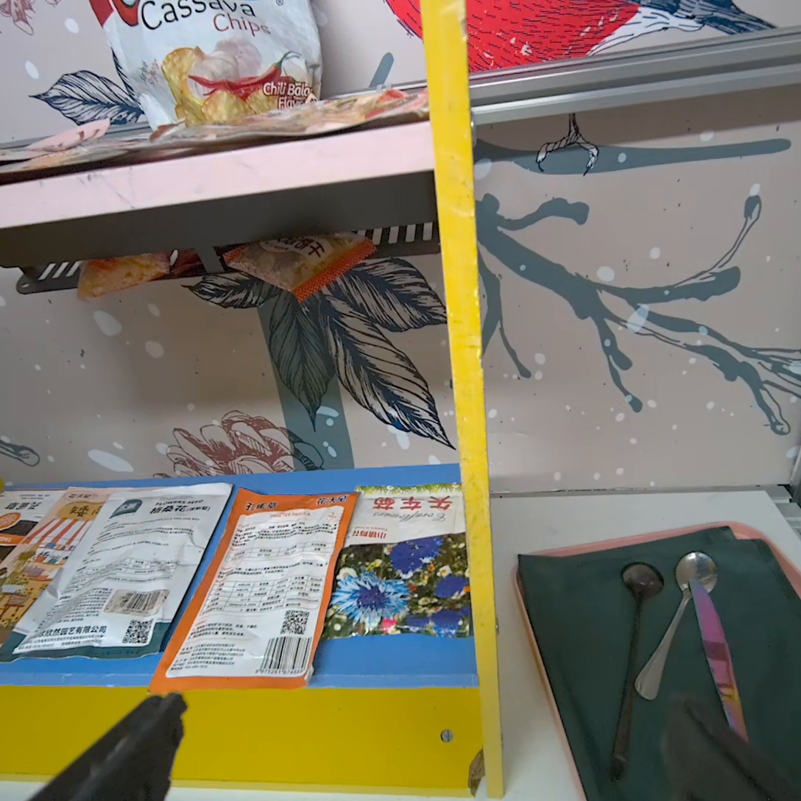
**Sideways bump of the white packet located at (x=120, y=587) with the gripper: leading edge is left or right, camera view?
a) right b) left**
b

**When pixel columns are numbered from the left, which object has the smaller column index, the white packet located at (x=120, y=587) or the marigold packet located at (x=247, y=630)?
a) the white packet b) the marigold packet**
a

**If only the right half of the picture were blacked out, would the marigold packet located at (x=247, y=630) be mostly blacked out too?
a) no b) yes**
a

